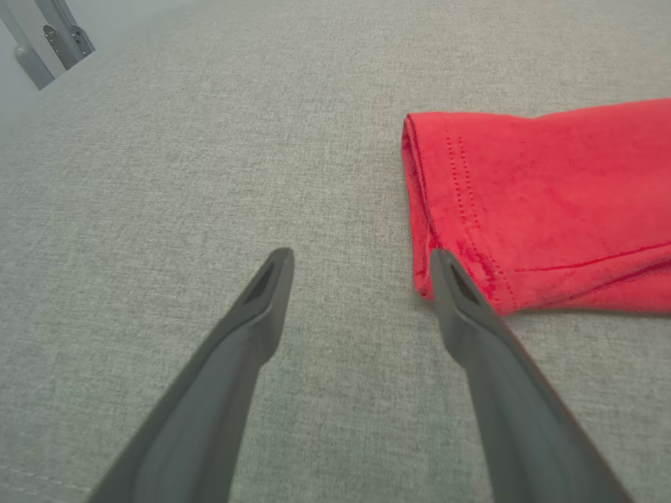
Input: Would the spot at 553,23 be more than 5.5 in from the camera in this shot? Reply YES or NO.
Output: YES
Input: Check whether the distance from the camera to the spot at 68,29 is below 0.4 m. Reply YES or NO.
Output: NO
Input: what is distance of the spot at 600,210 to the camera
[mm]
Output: 129 mm
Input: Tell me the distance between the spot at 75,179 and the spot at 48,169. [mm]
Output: 26 mm
